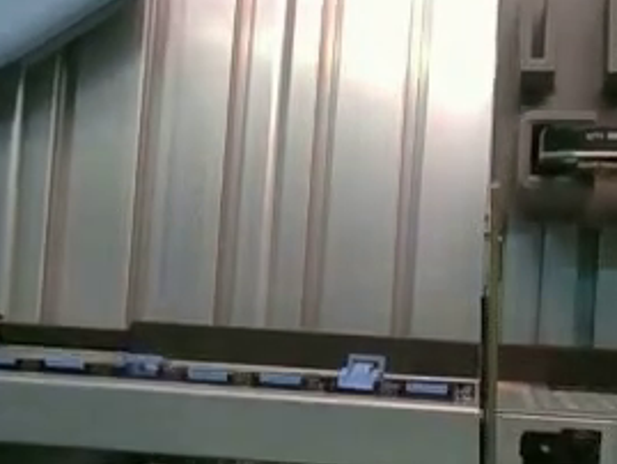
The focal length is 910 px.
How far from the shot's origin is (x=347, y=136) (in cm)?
40.4

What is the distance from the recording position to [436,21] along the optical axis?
403mm

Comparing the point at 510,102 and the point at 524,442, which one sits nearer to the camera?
the point at 524,442

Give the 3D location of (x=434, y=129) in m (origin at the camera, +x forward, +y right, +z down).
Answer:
(0.396, 0.056, -0.044)

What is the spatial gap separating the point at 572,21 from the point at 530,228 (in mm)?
90

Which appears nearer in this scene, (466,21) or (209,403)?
(209,403)

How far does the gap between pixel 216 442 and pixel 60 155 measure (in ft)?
0.773

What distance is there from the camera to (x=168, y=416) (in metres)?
0.232

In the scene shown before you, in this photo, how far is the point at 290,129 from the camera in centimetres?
41.0

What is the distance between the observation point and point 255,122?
0.413 meters

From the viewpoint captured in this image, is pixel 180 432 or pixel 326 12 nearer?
pixel 180 432

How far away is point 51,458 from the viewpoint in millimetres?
332

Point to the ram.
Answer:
(489,437)

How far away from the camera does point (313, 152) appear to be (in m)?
0.406

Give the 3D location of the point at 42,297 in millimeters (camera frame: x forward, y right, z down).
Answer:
(422, -117, 30)

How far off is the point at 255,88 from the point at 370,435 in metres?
0.228

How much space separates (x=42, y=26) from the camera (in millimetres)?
395

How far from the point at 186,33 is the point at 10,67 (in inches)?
3.22
